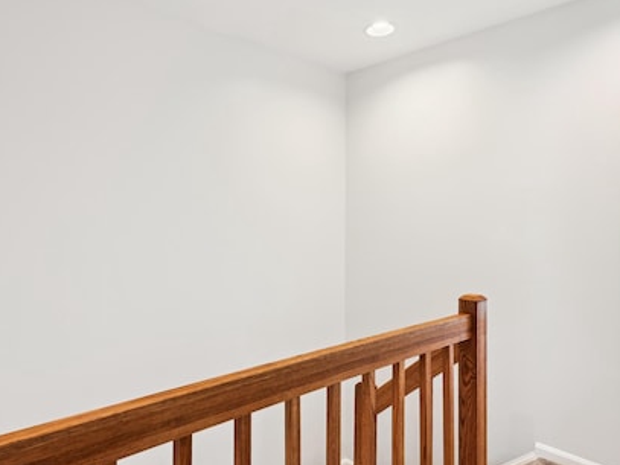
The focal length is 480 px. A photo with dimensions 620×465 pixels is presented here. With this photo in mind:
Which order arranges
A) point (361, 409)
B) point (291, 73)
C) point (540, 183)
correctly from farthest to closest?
point (291, 73) → point (540, 183) → point (361, 409)

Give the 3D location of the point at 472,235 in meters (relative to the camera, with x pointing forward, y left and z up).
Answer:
(2.75, -0.92, -0.02)

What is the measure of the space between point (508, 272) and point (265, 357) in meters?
1.49

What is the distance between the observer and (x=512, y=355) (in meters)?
2.58

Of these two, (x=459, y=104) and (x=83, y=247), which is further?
(x=459, y=104)

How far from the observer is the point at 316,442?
10.7 feet

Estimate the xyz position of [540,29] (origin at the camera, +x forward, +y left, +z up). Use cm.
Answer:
(249, -114, 100)

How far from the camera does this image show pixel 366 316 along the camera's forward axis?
3.33 meters

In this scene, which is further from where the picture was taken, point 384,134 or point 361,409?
point 384,134

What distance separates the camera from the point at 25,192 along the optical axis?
202cm

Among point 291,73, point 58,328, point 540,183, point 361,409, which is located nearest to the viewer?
point 361,409

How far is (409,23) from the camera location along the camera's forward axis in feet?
8.61

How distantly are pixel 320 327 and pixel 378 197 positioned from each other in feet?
3.15

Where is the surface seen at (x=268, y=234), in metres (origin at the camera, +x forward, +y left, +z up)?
(2.99, 0.26, -0.01)

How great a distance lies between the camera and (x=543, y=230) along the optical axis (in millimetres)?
2467

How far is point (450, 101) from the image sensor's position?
2.86 meters

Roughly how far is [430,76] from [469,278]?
1219 millimetres

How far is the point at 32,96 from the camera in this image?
6.71 feet

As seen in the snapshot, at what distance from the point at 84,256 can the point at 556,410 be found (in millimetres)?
2404

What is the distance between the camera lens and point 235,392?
1.01 meters

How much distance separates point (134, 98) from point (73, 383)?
1.37 meters

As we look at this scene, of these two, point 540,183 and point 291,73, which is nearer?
point 540,183

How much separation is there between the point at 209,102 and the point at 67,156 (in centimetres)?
84
